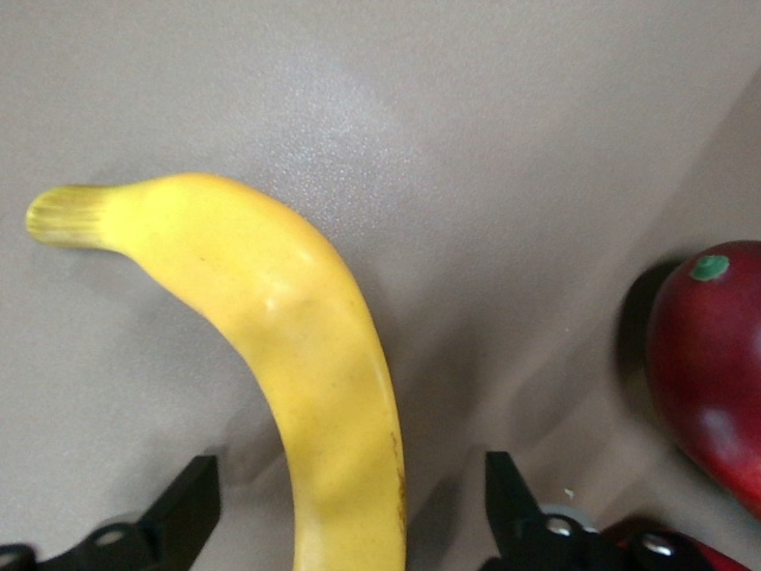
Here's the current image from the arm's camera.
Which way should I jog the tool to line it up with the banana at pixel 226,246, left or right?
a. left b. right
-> a.
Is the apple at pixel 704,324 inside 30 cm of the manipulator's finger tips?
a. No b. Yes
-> b.
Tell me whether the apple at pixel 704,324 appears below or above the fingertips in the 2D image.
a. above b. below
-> a.
